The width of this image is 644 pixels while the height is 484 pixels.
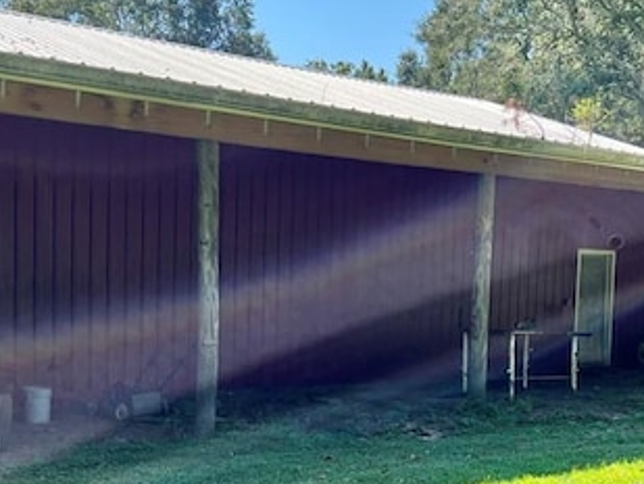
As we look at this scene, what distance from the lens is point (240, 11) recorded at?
36.0 m

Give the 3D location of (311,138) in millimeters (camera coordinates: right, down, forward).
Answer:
(-73, -777, 7065)

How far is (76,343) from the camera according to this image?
25.5ft

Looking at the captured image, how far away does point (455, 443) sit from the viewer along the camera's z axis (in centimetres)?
656

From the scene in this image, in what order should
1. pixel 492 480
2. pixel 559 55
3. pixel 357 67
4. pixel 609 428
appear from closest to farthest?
pixel 492 480
pixel 609 428
pixel 559 55
pixel 357 67

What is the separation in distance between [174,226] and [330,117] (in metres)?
2.34

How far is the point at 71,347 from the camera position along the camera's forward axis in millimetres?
7759

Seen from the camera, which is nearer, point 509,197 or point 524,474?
point 524,474

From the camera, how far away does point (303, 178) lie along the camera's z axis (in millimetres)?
9285

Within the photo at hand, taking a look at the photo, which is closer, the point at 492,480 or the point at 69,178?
the point at 492,480

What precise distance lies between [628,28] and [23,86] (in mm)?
24135

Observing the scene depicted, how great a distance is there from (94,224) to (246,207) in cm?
156

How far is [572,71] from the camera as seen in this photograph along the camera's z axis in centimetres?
2715

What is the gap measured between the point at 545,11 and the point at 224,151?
2178 centimetres

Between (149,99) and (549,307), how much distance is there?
6.89 meters

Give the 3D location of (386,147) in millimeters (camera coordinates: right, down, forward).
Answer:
(528, -756, 7434)

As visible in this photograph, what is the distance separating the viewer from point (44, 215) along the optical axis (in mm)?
7660

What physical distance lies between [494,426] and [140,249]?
3463 mm

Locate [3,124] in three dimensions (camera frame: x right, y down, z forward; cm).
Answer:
(-252, -92, 746)

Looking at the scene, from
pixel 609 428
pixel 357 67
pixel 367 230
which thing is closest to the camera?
pixel 609 428

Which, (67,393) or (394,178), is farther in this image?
(394,178)

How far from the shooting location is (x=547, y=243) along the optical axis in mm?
11272

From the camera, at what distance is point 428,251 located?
33.9 ft
